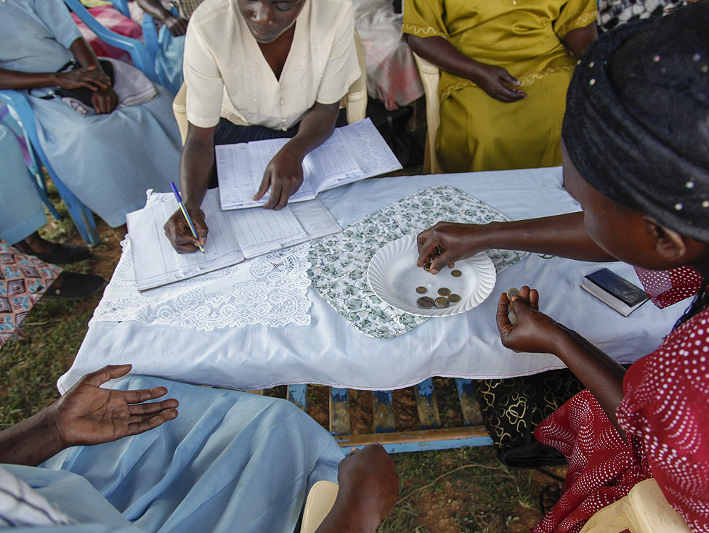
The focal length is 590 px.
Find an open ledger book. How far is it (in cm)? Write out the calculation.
Location: (220, 238)
Opposite edges: (133, 250), (336, 221)
Apparent span = sqrt((336 - 133)^2 + (250 - 221)^2) = 205 px
Physical span: about 38.6 cm
Depth = focal length * physical span / apparent span = 590 * 38.6 / 205 = 111.1 cm
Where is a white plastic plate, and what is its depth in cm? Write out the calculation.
Location: (409, 276)
Opposite edges: (367, 271), (493, 286)
Apparent span = sqrt((493 - 367)^2 + (286 - 271)^2) = 127 px
Physical span: about 21.7 cm
Depth = focal length * physical span / apparent span = 590 * 21.7 / 127 = 100.8 cm
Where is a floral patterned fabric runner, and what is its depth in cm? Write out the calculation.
Location: (373, 236)
Opposite edges: (322, 297), (478, 200)
Apparent span = sqrt((478 - 322)^2 + (297 - 200)^2) = 184 px
Physical span: about 33.1 cm
Depth = focal length * physical span / apparent span = 590 * 33.1 / 184 = 106.1 cm
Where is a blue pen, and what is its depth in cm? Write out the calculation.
Location: (186, 214)
Opposite edges: (171, 181), (204, 253)
Apparent span = sqrt((204 - 171)^2 + (253 - 181)^2) = 79 px
Physical span: about 14.2 cm
Depth = focal length * physical span / apparent span = 590 * 14.2 / 79 = 106.1 cm
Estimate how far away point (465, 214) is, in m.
1.138
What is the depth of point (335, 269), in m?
1.027
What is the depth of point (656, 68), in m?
0.609
